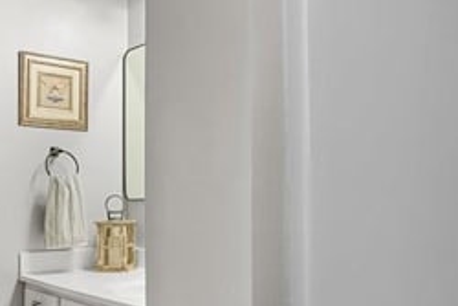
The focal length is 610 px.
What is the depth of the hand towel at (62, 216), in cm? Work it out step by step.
Edges: (61, 174), (66, 249)
Real size: about 34.3 cm
Size in pixels = sqrt((66 - 61)^2 + (249 - 174)^2) = 75 px
Depth = focal length * real size / size in pixels = 610 * 34.3 / 75 = 279.0 cm
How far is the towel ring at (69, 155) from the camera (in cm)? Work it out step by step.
Edges: (45, 158), (80, 164)
Real size: about 16.7 cm
Size in pixels = sqrt((80 - 45)^2 + (164 - 158)^2) = 36 px
Depth = focal length * real size / size in pixels = 610 * 16.7 / 36 = 283.0 cm
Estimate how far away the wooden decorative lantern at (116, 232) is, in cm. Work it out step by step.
Edges: (117, 193), (115, 271)
Real size: about 36.7 cm
Size in pixels = sqrt((117 - 115)^2 + (271 - 193)^2) = 78 px
Depth = focal length * real size / size in pixels = 610 * 36.7 / 78 = 287.0 cm
